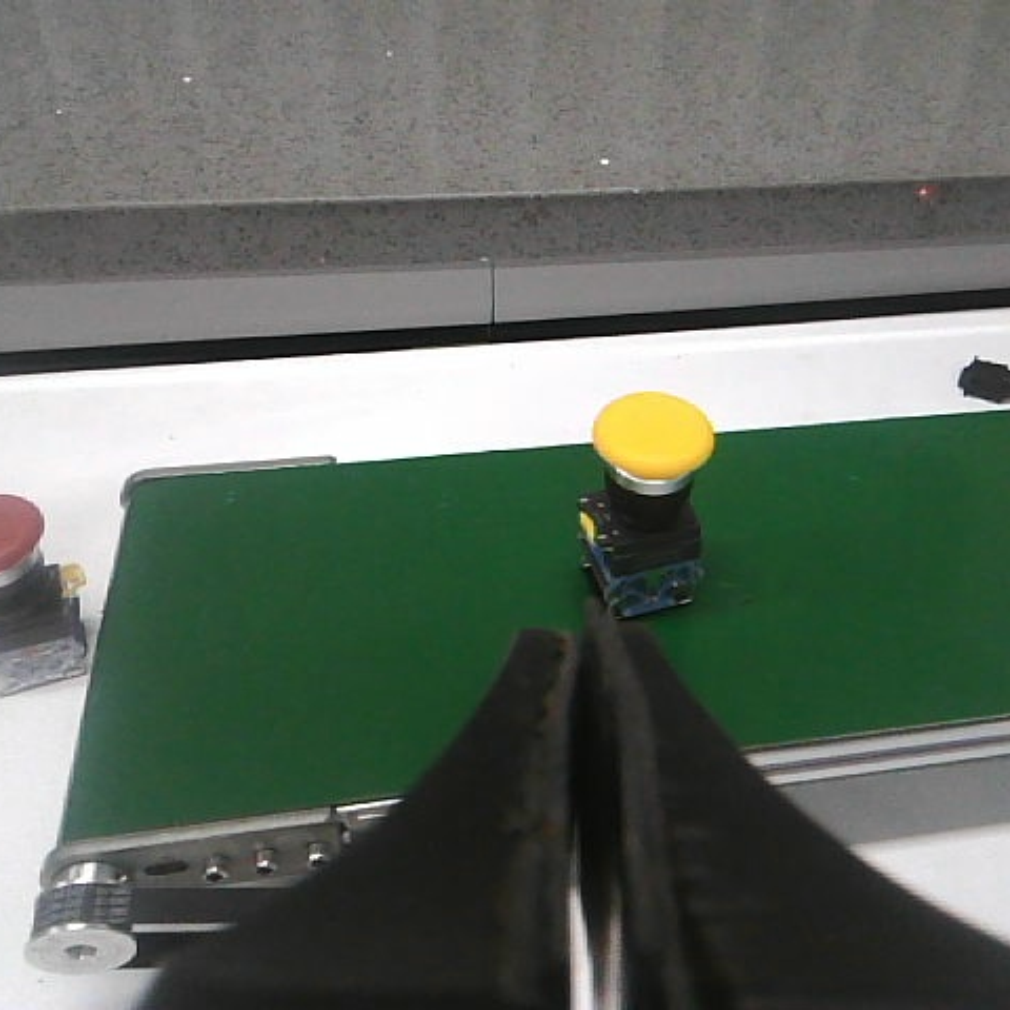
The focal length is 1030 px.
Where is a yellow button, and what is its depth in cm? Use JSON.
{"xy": [653, 436], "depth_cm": 32.0}
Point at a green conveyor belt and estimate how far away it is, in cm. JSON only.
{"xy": [312, 621], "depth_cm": 35.3}
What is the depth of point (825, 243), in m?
0.590
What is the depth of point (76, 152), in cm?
54.0
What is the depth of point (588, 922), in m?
0.106
